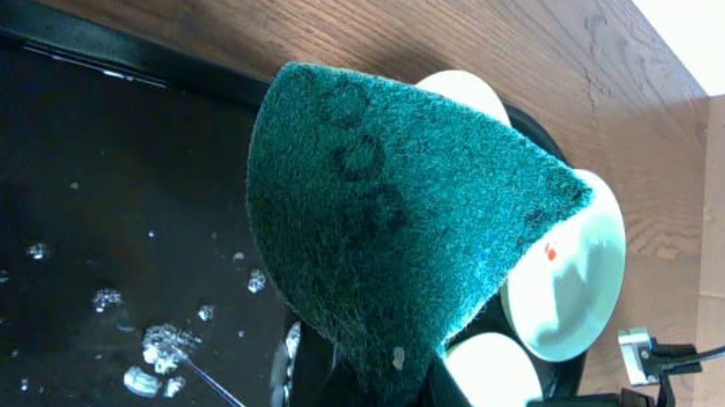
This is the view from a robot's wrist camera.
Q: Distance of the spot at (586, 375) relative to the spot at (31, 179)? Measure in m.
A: About 0.557 meters.
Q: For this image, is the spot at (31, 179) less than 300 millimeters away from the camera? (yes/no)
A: Yes.
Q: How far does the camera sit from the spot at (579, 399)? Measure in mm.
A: About 368 millimeters.
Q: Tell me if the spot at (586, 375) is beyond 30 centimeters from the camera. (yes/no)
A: Yes.
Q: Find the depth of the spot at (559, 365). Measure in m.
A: About 0.456 meters.
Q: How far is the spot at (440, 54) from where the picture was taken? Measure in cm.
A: About 34.8 centimeters.
